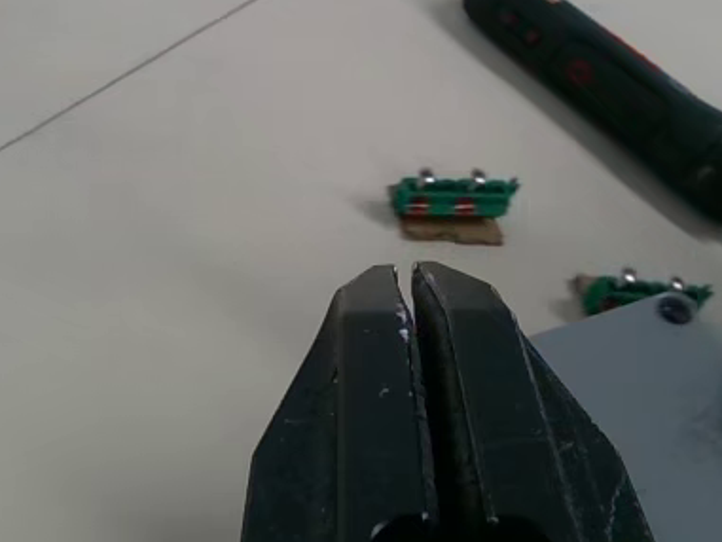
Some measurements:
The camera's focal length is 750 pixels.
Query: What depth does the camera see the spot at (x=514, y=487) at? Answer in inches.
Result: Approximately 2.3 in
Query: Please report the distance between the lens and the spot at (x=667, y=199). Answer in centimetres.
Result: Approximately 33.8 cm
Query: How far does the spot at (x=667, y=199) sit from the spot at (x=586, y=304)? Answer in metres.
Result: Approximately 0.093 m
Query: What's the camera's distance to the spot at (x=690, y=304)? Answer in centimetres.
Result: Approximately 16.7 cm
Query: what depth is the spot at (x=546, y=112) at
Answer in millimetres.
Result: Approximately 346 mm
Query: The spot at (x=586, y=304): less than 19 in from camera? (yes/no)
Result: Yes
